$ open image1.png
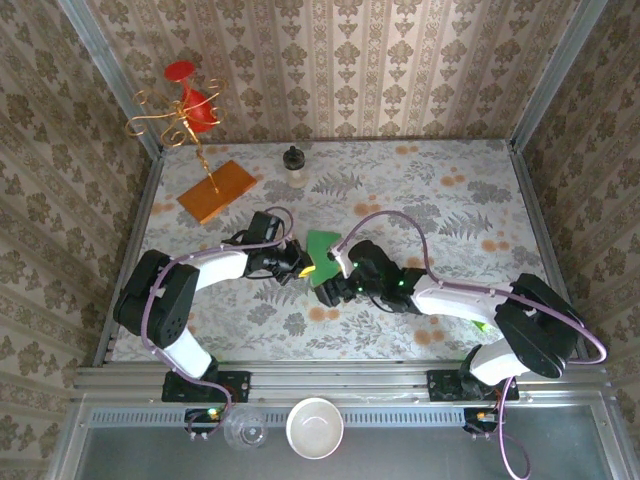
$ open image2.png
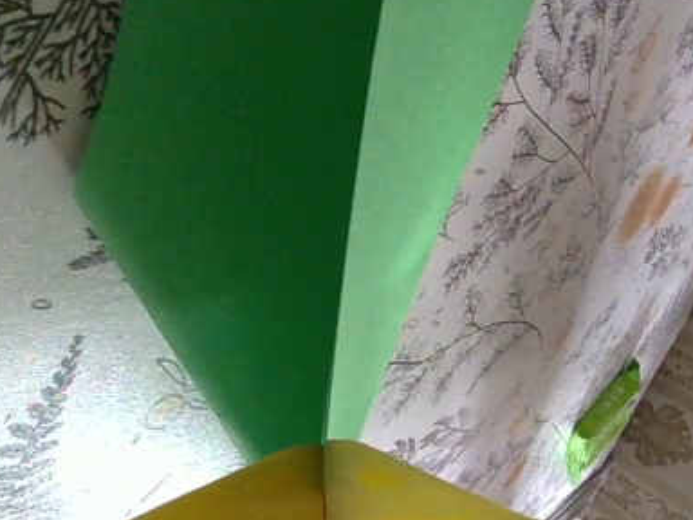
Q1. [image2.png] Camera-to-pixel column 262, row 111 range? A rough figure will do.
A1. ~78 mm

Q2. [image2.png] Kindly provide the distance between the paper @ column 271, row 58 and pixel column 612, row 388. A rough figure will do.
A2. ~457 mm

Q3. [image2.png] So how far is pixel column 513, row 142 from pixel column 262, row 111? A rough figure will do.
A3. ~122 mm

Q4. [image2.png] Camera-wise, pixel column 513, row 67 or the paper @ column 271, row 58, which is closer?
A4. The paper @ column 271, row 58

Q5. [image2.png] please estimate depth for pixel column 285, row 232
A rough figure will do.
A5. ~81 mm

